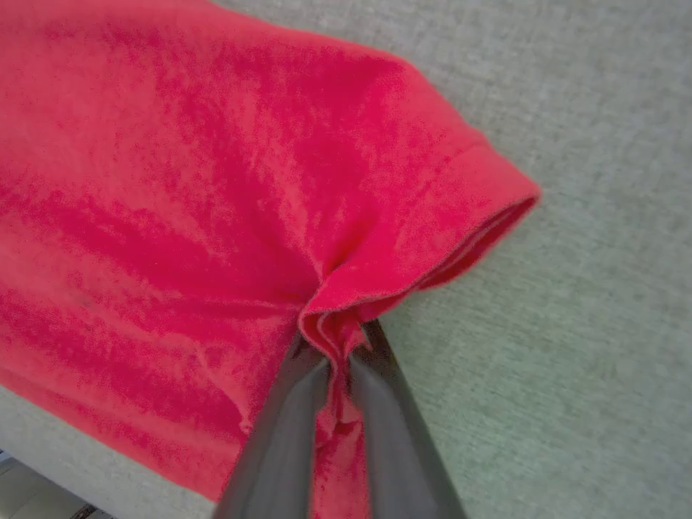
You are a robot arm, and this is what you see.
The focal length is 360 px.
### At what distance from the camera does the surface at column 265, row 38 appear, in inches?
Roughly 3.2 in from the viewpoint.

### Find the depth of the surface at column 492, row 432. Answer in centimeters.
Looks like 9.7 cm.

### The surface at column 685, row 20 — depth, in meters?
Estimated at 0.074 m.

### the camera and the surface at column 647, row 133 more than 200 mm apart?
Nope.

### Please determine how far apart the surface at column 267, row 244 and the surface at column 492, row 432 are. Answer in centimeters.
Somewhere around 8.0 cm.

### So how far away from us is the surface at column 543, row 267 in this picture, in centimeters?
I'd say 8.6 cm.

